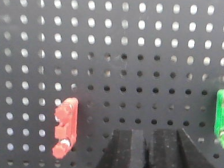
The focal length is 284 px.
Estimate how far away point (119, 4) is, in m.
0.28
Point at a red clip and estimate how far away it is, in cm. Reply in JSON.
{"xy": [65, 126], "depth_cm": 25.6}
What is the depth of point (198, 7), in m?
0.27
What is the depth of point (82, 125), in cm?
29.0
